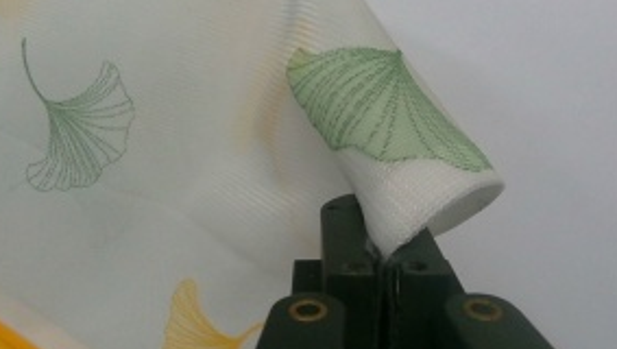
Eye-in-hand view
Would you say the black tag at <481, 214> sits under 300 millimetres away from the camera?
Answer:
no black tag in view
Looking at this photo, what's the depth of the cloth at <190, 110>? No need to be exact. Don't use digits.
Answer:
one hundred eighty-six millimetres
